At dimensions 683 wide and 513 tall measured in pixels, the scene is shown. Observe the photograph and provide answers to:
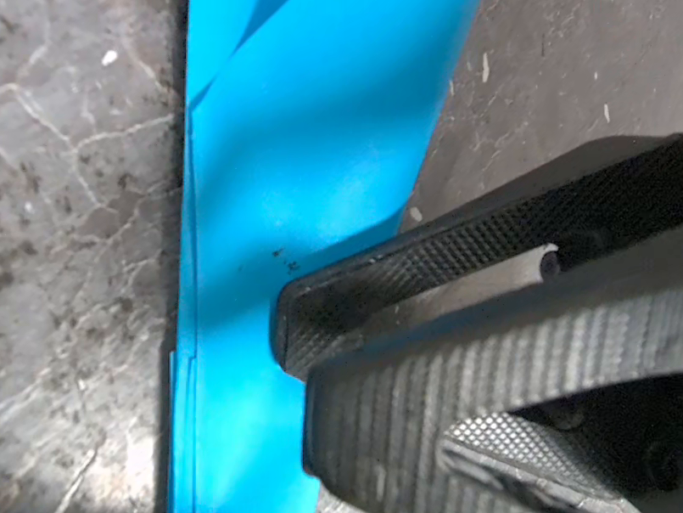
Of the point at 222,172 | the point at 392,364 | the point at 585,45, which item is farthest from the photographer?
the point at 585,45

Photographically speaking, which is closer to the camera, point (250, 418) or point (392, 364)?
point (392, 364)

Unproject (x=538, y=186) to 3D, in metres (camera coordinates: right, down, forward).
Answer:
(0.033, -0.011, 0.109)

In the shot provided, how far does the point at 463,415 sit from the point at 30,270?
0.057m

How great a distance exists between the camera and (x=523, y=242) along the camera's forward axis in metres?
0.109

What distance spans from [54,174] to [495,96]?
0.125 meters

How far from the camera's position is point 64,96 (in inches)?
2.90

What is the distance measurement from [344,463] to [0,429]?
4.5cm

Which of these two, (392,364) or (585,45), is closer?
(392,364)

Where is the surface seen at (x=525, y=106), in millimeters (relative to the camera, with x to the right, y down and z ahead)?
(50, -40, 178)

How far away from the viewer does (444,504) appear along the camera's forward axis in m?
0.068

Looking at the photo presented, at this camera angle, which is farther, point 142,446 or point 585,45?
point 585,45

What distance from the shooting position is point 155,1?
0.278 feet

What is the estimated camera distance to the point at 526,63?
0.587ft

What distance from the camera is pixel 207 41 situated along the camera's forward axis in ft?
0.297

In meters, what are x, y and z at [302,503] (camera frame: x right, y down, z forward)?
(-0.008, 0.043, 0.105)

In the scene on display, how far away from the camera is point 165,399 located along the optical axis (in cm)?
8.6

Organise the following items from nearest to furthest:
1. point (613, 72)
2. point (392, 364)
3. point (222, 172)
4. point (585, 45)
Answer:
1. point (392, 364)
2. point (222, 172)
3. point (585, 45)
4. point (613, 72)

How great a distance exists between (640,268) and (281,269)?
5.4 centimetres

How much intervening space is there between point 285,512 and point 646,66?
0.230m

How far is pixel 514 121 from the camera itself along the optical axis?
17.4 centimetres

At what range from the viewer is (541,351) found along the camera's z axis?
6.5 cm

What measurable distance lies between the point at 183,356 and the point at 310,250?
3.0cm
